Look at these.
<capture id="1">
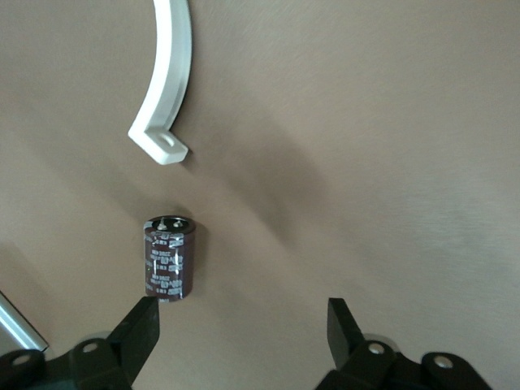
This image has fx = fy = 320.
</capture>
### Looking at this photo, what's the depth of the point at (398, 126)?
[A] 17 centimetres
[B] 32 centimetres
[A]

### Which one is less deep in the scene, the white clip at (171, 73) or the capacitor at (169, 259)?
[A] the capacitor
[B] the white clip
[B]

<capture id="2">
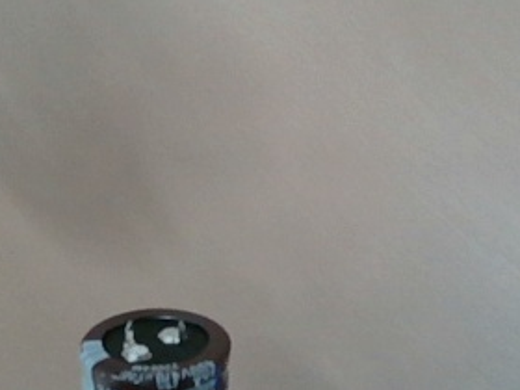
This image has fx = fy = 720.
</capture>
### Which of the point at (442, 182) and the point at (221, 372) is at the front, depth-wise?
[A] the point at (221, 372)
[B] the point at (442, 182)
[A]

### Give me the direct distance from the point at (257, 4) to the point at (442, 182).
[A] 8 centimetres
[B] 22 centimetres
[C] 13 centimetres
[A]

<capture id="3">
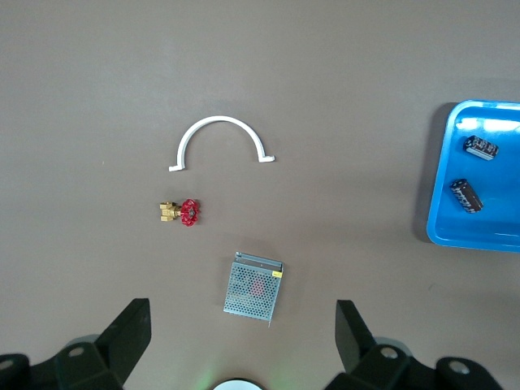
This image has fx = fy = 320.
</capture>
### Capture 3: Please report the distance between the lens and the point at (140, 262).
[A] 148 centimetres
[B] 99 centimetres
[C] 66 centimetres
[C]

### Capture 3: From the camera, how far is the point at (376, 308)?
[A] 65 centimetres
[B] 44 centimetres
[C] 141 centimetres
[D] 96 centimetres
[A]

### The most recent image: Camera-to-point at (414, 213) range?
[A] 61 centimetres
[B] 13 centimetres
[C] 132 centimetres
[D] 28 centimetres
[A]

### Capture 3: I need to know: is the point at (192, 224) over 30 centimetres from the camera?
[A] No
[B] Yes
[B]

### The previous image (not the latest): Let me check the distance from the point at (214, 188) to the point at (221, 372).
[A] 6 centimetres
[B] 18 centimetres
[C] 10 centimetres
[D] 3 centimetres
[C]

